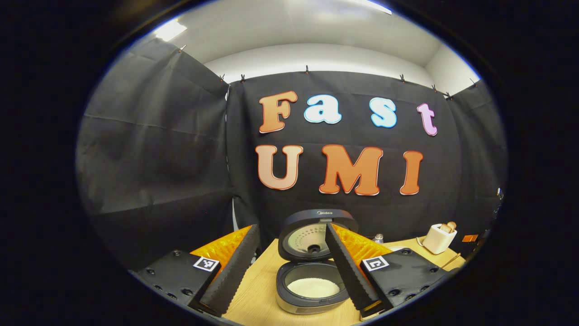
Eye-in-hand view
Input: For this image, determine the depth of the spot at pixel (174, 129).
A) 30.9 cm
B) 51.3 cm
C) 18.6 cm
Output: B) 51.3 cm
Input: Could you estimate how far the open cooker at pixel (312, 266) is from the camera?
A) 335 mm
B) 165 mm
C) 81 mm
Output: A) 335 mm
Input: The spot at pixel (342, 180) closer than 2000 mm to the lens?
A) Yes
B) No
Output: A) Yes
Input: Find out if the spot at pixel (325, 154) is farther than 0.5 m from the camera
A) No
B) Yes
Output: B) Yes
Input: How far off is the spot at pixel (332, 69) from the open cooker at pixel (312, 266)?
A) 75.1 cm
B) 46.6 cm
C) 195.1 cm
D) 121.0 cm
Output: D) 121.0 cm
